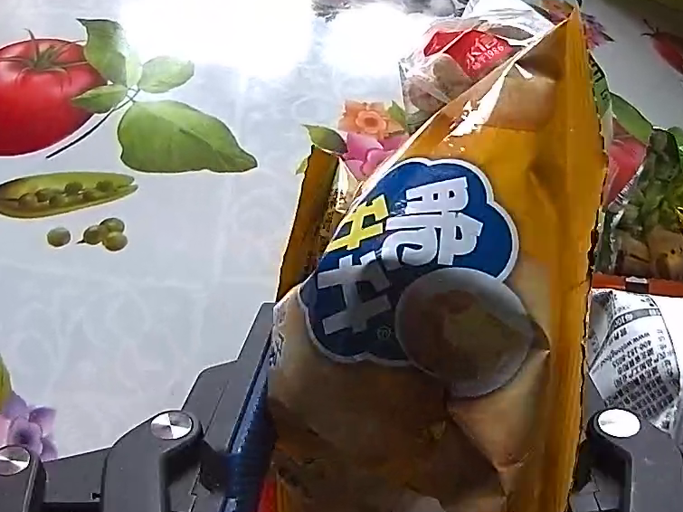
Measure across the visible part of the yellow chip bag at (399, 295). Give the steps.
Actual size: about 4.4 cm
Endpoints: (296, 286), (586, 313)
Apparent size = sqrt((586 - 296)^2 + (313 - 286)^2) = 291 px
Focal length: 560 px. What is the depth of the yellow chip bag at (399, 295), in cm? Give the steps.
Distance = focal length * actual size / apparent size = 560 * 4.4 / 291 = 8.5 cm
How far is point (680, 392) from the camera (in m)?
0.093
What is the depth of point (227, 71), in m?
0.214
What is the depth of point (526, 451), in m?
0.070
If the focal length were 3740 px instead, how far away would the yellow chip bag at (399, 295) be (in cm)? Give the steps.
Distance = focal length * actual size / apparent size = 3740 * 4.4 / 291 = 56.5 cm
